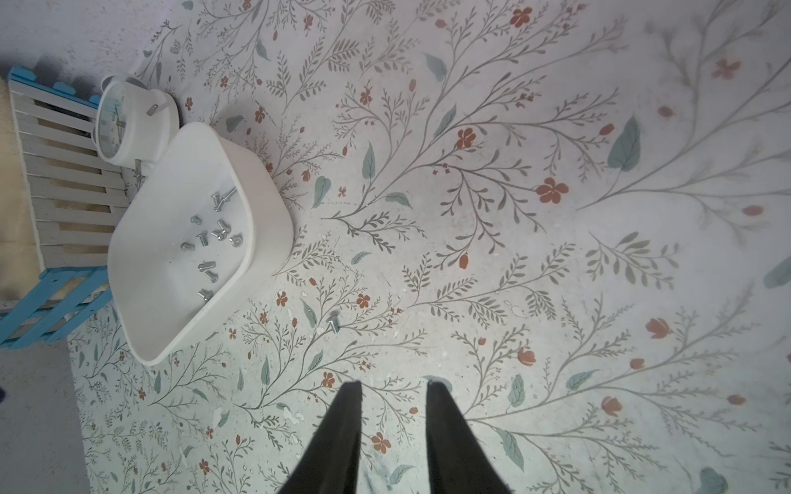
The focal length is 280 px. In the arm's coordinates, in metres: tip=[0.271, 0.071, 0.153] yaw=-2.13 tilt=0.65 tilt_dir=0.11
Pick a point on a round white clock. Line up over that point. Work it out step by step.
Round white clock: at (136, 129)
Spot straight below the gripper: (469, 314)
Offset right in the picture: about -0.397 m
Offset up in the picture: about 0.186 m
Picture right, in the arm's axes = (cos(yaw), sin(yaw)) = (cos(-2.13), sin(-2.13)) = (-0.531, -0.848)
Picture up, in the arm's axes = (-sin(yaw), cos(yaw)) = (0.848, -0.531)
Move = offset right * picture right + offset up * picture up = -0.397 * (-0.531, -0.848) + 0.186 * (0.848, -0.531) = (0.369, 0.238) m
Goal = tip + move = (0.271, 0.071) + (0.369, 0.238) = (0.640, 0.309) m
Length of the move = sqrt(0.369^2 + 0.238^2) = 0.439 m
Already lined up (within 0.02 m)? 0.439 >= 0.02, so no
